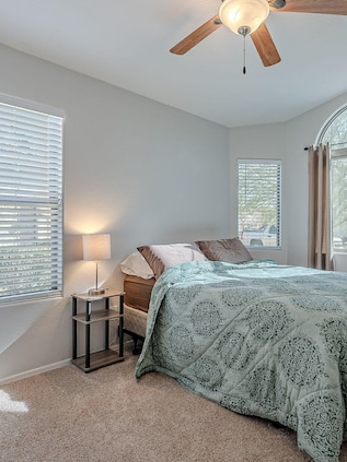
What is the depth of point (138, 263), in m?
3.166
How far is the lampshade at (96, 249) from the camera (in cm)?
278.3
